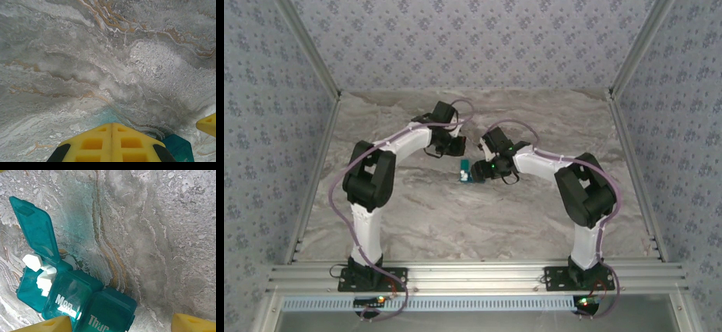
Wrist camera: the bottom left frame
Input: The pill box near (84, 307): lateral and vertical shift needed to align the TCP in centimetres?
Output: It needs 2.4 centimeters left and 0.4 centimeters up.
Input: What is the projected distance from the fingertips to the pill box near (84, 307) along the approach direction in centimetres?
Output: Still 0.8 centimeters.
